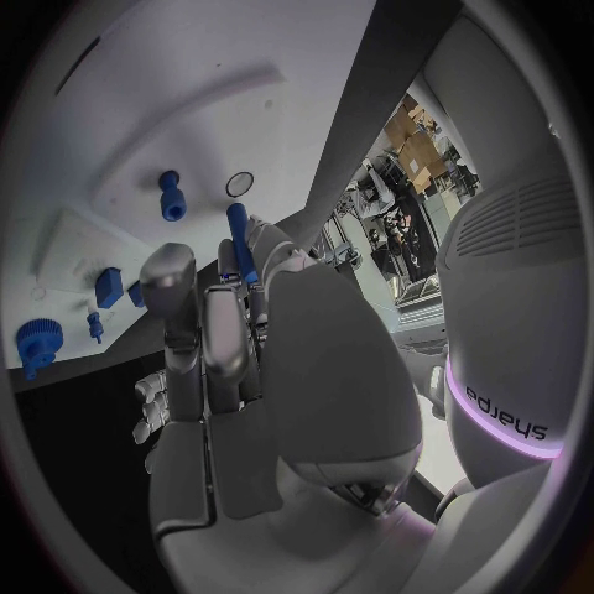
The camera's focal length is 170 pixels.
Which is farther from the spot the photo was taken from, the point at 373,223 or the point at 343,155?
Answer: the point at 373,223
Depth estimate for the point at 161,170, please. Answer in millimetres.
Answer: around 61 millimetres
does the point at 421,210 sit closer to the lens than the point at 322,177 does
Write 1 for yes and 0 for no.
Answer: 0
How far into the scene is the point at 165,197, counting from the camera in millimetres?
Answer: around 64 millimetres
